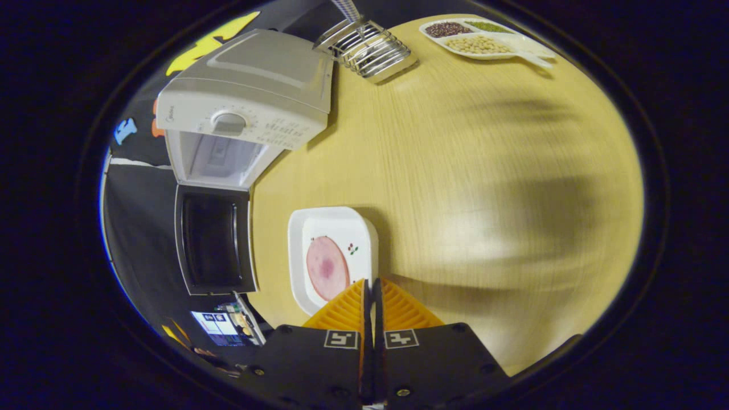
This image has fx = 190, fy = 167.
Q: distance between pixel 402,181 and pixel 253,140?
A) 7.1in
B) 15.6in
A
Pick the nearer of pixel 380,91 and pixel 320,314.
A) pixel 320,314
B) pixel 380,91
A
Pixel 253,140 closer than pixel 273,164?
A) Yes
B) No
A
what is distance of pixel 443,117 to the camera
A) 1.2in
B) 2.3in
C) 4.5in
C
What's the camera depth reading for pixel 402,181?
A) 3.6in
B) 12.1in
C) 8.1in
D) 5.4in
D
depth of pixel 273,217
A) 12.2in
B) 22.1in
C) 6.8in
A
